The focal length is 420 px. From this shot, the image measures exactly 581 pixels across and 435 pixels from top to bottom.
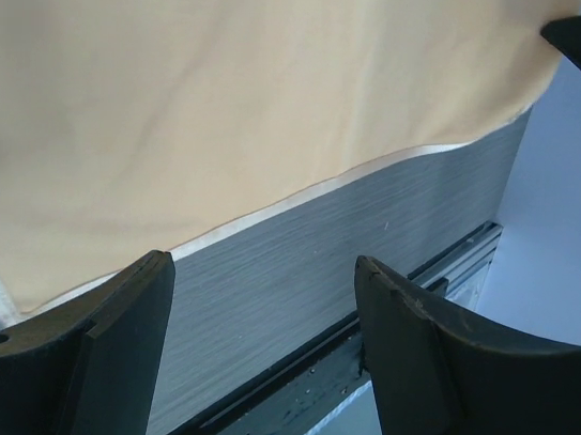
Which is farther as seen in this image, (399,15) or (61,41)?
(399,15)

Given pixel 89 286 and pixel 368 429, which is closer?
pixel 89 286

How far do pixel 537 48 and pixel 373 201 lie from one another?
19.3 cm

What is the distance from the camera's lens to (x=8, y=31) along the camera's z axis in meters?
0.150

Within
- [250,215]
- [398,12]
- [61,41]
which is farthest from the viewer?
[398,12]

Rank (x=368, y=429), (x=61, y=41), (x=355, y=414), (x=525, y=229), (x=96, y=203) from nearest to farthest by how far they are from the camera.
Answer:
(x=61, y=41)
(x=96, y=203)
(x=355, y=414)
(x=368, y=429)
(x=525, y=229)

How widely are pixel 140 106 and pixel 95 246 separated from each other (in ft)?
0.247

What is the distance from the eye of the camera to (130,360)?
10.2 cm

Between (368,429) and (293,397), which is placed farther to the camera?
(368,429)

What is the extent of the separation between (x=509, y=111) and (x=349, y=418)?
437 mm

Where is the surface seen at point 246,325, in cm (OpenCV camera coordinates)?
(-3.5, 8.5, 33.4)

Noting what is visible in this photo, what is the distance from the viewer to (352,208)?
379mm

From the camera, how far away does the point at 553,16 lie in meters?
0.354

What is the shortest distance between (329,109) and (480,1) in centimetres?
17.5

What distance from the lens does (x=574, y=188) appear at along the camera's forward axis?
663 millimetres

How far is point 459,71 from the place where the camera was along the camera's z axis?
1.239ft

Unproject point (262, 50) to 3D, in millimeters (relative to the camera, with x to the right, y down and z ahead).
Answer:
(-16, -96, 238)

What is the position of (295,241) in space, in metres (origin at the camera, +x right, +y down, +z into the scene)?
(0.004, 0.019, 0.336)

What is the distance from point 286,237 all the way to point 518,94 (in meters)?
0.257

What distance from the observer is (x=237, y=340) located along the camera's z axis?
0.332 metres

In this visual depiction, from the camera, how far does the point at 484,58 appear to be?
378mm

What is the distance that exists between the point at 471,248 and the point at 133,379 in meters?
0.660

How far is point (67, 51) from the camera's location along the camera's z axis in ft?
0.549
